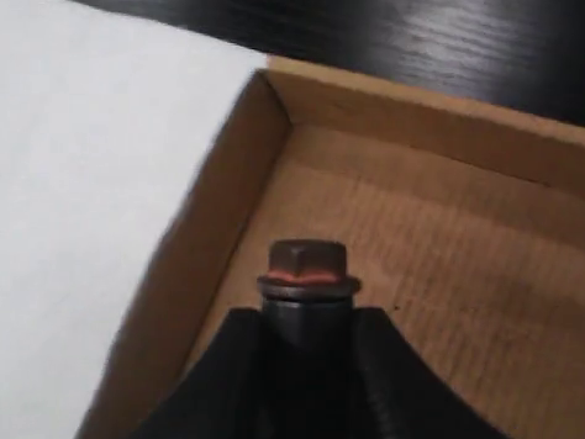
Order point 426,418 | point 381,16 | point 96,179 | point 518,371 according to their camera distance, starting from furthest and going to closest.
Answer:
1. point 96,179
2. point 381,16
3. point 518,371
4. point 426,418

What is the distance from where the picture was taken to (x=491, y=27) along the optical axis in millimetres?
225

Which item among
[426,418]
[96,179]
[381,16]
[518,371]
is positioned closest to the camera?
[426,418]

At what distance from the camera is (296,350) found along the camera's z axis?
107 millimetres

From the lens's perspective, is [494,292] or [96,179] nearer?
[494,292]

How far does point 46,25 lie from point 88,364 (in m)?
0.16

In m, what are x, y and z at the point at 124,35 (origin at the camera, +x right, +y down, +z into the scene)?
(-0.077, -0.084, 0.275)

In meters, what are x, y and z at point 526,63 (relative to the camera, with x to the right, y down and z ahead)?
(0.086, -0.057, 0.218)

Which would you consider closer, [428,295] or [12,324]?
[428,295]

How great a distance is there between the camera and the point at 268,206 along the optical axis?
23.2cm

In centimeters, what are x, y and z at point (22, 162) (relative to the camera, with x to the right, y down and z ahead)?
(-12.1, -2.6, 27.5)

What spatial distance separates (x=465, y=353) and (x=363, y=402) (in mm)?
108

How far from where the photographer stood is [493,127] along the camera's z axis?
0.597 ft

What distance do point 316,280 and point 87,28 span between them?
8.84 inches

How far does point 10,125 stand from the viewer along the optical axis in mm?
282

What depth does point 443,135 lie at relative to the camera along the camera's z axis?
199 mm

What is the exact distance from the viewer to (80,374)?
0.24 metres

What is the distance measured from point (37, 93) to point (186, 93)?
0.08 m

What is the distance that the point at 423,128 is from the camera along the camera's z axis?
0.20 m

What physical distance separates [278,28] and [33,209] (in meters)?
0.13

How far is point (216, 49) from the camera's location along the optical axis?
0.846 feet

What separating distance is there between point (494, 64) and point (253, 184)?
0.332 ft
